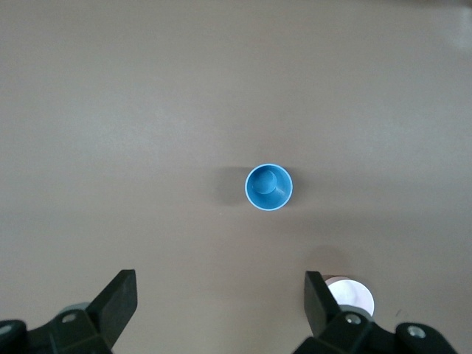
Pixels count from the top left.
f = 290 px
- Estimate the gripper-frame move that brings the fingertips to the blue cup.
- 7.5 centimetres to the right, 1.4 centimetres up, 44.0 centimetres forward
